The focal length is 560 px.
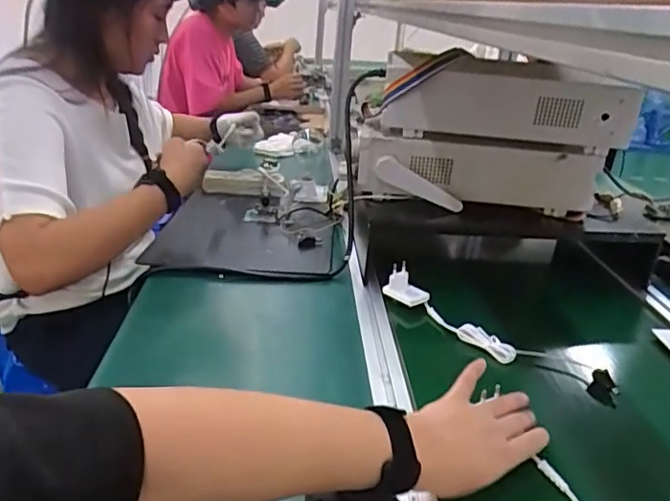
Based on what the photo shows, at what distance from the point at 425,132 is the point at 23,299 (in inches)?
30.31

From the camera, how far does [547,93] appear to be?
0.82 meters

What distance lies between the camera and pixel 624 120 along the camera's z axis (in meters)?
0.83

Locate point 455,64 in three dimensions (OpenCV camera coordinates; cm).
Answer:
(18.8, -29.1, 87.1)

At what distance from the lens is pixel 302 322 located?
0.77 meters

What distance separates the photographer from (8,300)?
1014 mm

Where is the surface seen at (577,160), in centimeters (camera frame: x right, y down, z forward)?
(36.8, -13.7, 84.6)

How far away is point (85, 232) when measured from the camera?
0.79m

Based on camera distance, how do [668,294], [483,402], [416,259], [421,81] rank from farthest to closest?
[416,259] > [668,294] > [421,81] > [483,402]

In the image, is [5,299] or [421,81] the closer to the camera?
[421,81]

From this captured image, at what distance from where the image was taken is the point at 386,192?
893 millimetres

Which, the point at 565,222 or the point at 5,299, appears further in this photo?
the point at 5,299

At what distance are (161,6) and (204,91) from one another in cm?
125.6

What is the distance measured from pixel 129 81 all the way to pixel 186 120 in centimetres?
26.5

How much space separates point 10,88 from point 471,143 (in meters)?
0.73

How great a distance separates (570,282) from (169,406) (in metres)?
1.07

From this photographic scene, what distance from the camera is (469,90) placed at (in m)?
0.80

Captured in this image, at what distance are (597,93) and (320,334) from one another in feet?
1.72

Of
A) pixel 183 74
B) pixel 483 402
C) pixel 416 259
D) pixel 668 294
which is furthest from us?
pixel 183 74

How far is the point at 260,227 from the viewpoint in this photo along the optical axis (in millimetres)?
1046

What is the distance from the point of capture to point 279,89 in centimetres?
221.2

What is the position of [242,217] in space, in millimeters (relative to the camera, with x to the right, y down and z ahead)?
(-175, -63, 1059)

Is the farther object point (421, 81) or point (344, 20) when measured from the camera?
point (344, 20)
